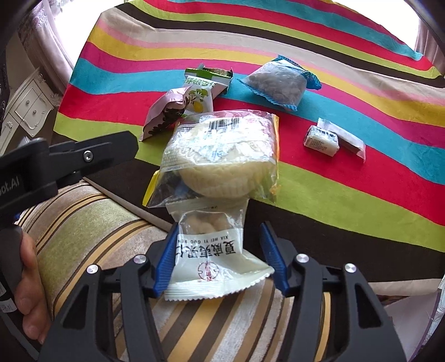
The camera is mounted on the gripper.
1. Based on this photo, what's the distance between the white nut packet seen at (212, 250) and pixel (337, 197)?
About 121 millimetres.
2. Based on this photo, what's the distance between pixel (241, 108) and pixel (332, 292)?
About 191 millimetres.
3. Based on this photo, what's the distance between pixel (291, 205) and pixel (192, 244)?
About 85 millimetres.
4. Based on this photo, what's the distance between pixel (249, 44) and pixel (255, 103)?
About 195 millimetres.
